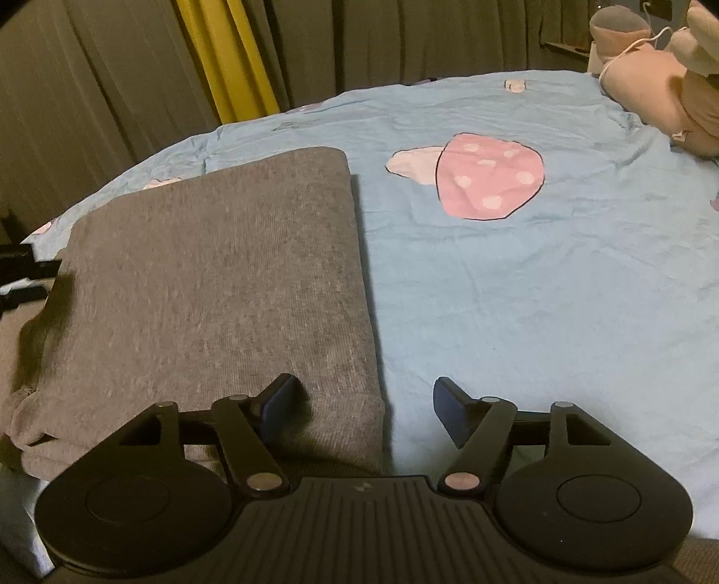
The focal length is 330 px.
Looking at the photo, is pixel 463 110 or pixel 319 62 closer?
pixel 463 110

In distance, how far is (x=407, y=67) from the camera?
102.0cm

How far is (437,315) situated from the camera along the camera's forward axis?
20.0 cm

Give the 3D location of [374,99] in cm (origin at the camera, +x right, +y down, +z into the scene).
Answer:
(1.5, -32.5, 45.1)

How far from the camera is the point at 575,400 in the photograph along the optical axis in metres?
0.15

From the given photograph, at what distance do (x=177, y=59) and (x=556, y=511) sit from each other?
4.285ft

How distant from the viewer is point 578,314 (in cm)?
18.0

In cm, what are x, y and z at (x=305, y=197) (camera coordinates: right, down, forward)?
(-4.3, -7.8, 22.9)

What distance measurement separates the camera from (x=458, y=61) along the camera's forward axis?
1009 millimetres

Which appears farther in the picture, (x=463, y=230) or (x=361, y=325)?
(x=463, y=230)

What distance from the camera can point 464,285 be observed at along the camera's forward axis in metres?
0.21

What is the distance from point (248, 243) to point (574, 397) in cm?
22.1

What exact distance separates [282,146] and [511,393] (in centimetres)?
38.2

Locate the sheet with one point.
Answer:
(517, 292)

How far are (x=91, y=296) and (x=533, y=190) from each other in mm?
387

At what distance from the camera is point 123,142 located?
904 millimetres

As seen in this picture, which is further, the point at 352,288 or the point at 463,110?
the point at 463,110

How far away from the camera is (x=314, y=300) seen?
7.33 inches
